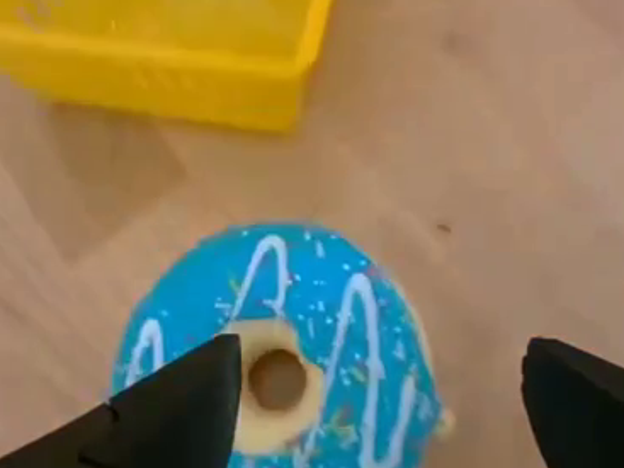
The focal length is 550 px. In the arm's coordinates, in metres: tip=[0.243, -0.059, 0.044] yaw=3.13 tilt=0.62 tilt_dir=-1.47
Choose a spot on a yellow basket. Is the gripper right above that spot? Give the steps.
Yellow basket: at (242, 2)
Going straight down, the gripper lands at: (375, 372)
Gap right in the image ≈ -0.043 m
Gap up in the image ≈ 0.125 m
Image right, in the arm's axes = (cos(yaw), sin(yaw)) = (cos(3.13), sin(3.13)) = (-1.000, 0.012)
Image up, in the arm's axes = (-sin(yaw), cos(yaw)) = (-0.012, -1.000)
Move = gap right · image right + gap up · image up = -0.043 · (-1.000, 0.012) + 0.125 · (-0.012, -1.000) = (0.041, -0.126) m
Target = tip + move = (0.243, -0.059) + (0.041, -0.126) = (0.284, -0.185) m
Length of the move = √(0.041² + (-0.126)²) = 0.133 m
Lined up (within 0.02 m)? 0.133 ≥ 0.02, so no
